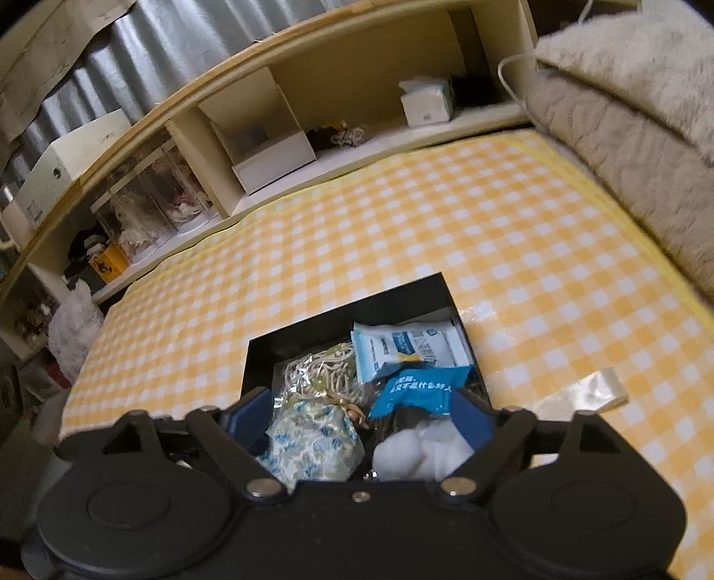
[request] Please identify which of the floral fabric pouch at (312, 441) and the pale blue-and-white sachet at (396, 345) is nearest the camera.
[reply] The floral fabric pouch.
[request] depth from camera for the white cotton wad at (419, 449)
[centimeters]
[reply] 18.3 centimeters.
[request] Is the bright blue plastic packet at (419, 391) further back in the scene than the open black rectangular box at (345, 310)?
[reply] No.
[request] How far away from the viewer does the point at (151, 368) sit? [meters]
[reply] 0.442 meters.
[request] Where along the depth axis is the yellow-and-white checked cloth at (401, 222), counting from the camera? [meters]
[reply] 0.444 meters.
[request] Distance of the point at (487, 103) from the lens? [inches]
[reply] 23.5 inches.
